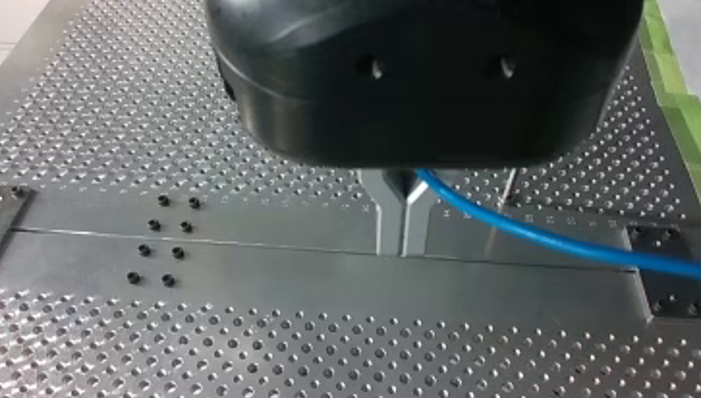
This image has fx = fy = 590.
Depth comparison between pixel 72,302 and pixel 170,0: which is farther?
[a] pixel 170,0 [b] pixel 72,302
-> [a]
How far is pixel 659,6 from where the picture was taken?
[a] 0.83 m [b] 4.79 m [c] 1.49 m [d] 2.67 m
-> [a]
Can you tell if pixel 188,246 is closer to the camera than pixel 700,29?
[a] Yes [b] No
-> [a]
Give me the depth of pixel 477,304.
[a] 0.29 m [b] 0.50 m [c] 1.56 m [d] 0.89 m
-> [b]
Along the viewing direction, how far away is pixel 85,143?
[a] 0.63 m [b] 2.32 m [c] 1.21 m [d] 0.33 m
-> [a]
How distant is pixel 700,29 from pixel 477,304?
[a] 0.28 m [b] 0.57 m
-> [b]
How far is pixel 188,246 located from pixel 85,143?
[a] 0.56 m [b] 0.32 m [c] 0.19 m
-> [c]
